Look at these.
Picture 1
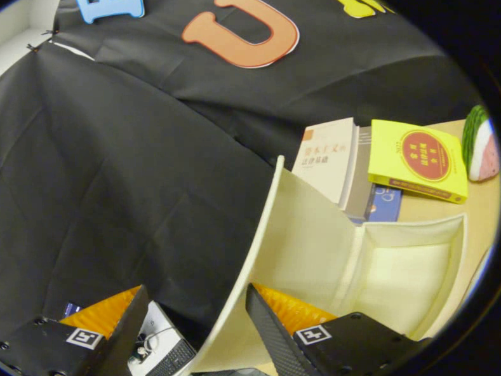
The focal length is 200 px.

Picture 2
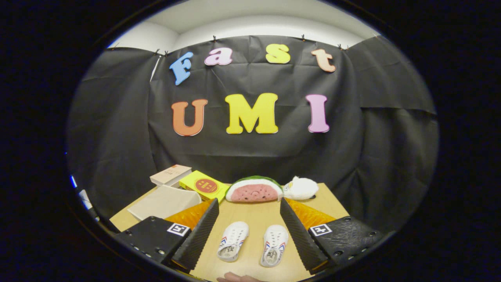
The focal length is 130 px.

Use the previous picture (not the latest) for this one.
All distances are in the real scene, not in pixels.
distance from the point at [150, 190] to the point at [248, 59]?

~597 mm.

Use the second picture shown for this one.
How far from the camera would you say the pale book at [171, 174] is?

~595 mm.

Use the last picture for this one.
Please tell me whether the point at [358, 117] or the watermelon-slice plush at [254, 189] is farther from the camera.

The point at [358, 117].

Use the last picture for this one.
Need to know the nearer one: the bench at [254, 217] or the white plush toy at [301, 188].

The bench.

